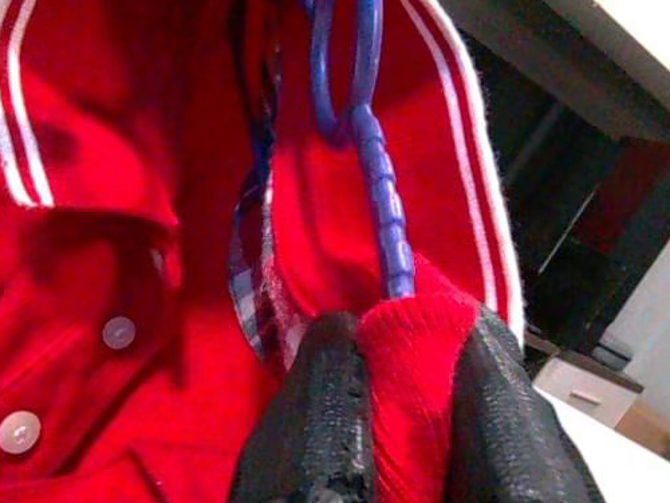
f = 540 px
Q: Which object, point column 544, row 423 or point column 87, row 437, has more distance to the camera?
A: point column 87, row 437
Q: So is point column 296, row 251 further from the camera than 9in, would you say? Answer yes or no.
A: no
Q: Point column 299, row 471 or point column 406, row 42, farther from camera?
A: point column 406, row 42
Q: How far is point column 276, row 401 from where the picture was taken in inches? Round it. Leave out the unit.
A: 3
Q: Less than 4in from the camera: is that where point column 349, row 395 is? Answer yes or no.
A: yes
